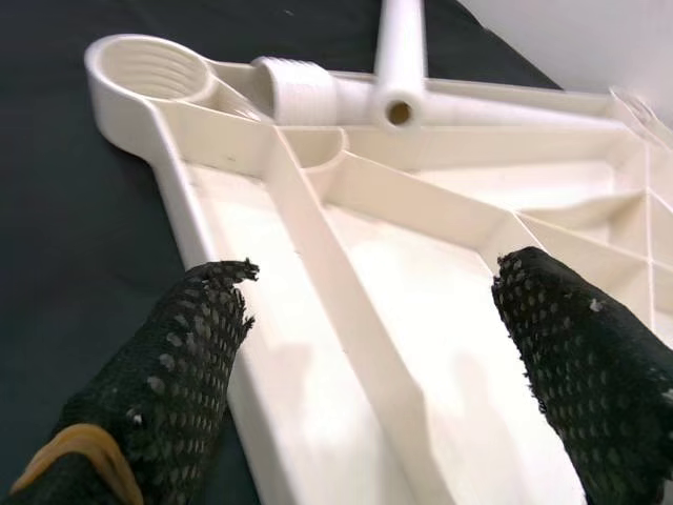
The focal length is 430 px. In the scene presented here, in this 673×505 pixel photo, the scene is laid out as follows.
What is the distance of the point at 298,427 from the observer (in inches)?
5.52

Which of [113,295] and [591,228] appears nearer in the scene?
[113,295]

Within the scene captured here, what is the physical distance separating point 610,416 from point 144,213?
185mm

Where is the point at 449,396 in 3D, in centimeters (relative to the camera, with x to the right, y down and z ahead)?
(4.5, 5.8, 16.2)

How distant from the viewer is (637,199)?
10.73 inches

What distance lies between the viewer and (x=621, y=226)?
0.904 feet

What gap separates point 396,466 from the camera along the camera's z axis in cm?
14.2

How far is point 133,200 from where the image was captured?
0.192m

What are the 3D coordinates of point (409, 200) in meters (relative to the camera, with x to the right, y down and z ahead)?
(0.038, -0.024, 0.216)

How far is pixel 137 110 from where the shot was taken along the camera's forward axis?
7.11 inches

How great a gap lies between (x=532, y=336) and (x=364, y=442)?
0.083 meters

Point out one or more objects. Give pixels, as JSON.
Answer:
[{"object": "empty threaded socket", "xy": [148, 67]}, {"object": "loose leg", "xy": [399, 63]}]

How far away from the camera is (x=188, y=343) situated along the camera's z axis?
0.068m

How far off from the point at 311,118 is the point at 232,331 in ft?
0.484

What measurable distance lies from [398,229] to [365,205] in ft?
0.073

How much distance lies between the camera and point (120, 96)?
7.09 inches

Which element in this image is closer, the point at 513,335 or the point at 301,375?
the point at 513,335

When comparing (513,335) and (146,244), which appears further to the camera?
(146,244)
